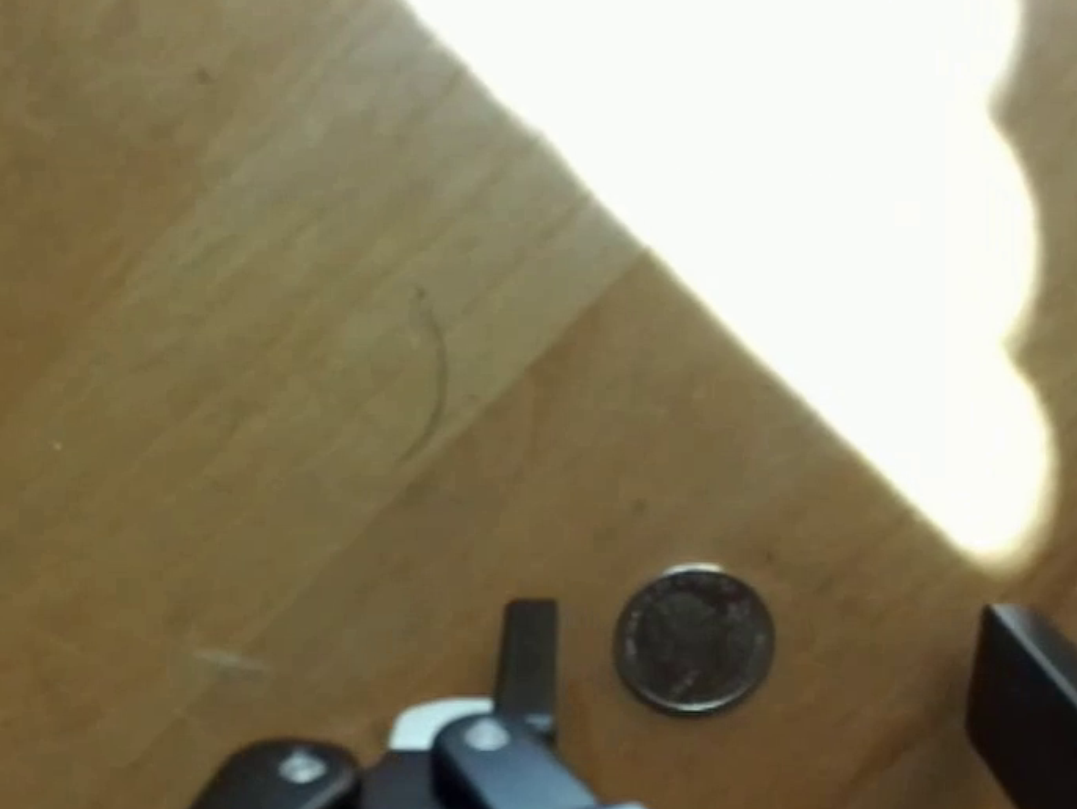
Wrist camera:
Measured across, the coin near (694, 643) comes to 24 mm.
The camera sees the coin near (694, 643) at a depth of 176 mm.
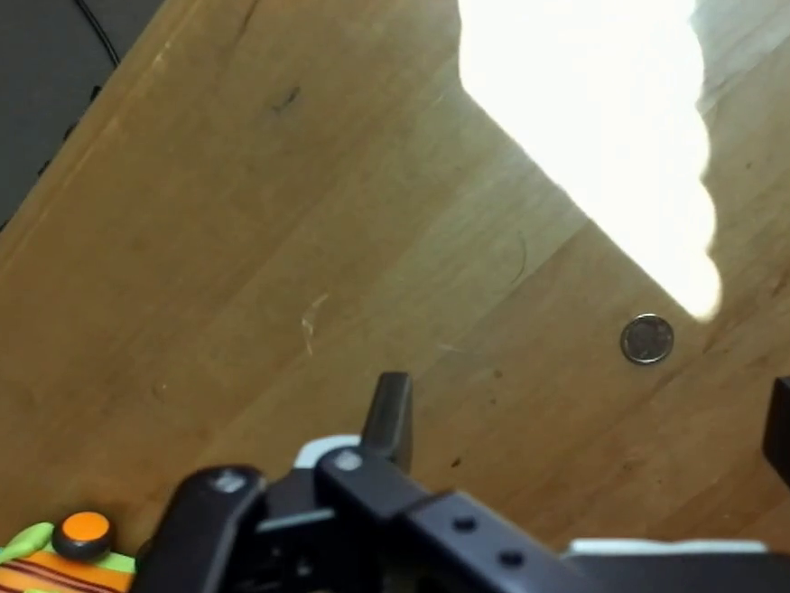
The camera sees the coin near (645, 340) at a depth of 309 mm.
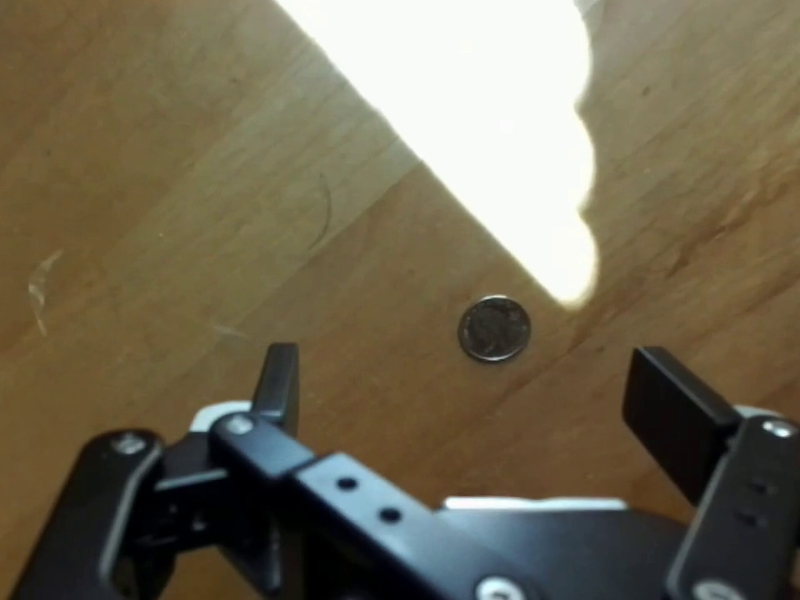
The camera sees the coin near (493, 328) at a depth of 210 mm.
